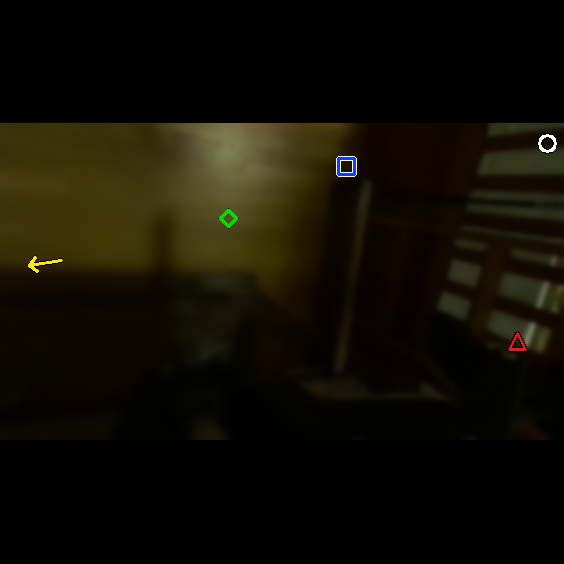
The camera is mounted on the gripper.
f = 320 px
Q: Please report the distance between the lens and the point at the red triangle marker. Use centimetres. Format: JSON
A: {"value_cm": 77.2}
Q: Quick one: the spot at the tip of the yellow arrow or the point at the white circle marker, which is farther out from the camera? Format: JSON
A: {"value": "spot at the tip of the yellow arrow"}
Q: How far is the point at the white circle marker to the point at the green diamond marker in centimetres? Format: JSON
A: {"value_cm": 94.6}
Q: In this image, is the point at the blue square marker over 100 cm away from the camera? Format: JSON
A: {"value": true}
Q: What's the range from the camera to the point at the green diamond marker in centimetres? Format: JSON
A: {"value_cm": 121.5}
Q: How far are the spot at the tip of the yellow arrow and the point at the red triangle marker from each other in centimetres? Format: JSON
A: {"value_cm": 138.3}
